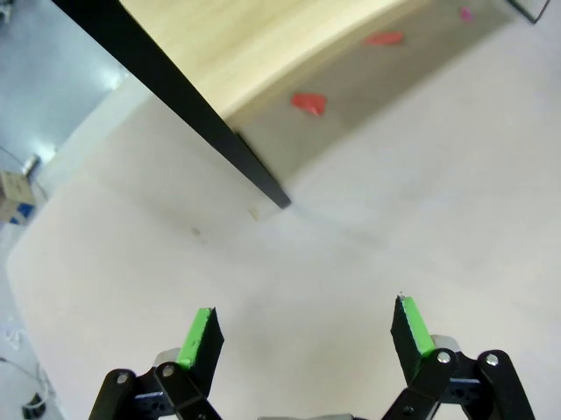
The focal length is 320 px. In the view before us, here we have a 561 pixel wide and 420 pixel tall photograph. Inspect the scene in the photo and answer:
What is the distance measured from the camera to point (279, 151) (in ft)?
0.97

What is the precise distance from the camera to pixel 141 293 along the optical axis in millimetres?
297

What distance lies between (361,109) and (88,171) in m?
0.32

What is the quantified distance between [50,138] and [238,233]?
1.88 meters

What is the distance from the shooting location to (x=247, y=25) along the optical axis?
134mm

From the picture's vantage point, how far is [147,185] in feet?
1.04

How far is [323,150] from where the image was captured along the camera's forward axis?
0.29 meters

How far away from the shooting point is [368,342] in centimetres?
25.4

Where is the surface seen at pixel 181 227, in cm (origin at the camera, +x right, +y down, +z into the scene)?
(-9.9, 1.2, 30.1)

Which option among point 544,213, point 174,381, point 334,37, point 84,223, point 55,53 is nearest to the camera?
point 174,381

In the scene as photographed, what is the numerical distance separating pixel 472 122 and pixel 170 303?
13.72 inches

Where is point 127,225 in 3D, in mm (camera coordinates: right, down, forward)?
(-166, 11, 313)

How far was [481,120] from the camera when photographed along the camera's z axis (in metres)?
0.26

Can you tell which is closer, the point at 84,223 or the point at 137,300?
the point at 137,300

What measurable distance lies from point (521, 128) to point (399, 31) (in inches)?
6.69

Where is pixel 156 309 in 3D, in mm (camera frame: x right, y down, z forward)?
(-126, 95, 292)

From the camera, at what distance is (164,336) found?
0.29 meters

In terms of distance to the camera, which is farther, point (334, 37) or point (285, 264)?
point (285, 264)

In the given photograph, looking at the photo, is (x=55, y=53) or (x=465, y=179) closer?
(x=465, y=179)

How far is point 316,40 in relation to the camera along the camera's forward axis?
4.97 inches

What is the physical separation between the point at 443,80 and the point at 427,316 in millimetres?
232

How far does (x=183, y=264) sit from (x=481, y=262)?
28.0cm

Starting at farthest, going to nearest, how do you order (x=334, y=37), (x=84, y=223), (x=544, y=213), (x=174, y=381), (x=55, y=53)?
(x=55, y=53) > (x=84, y=223) > (x=544, y=213) > (x=334, y=37) > (x=174, y=381)
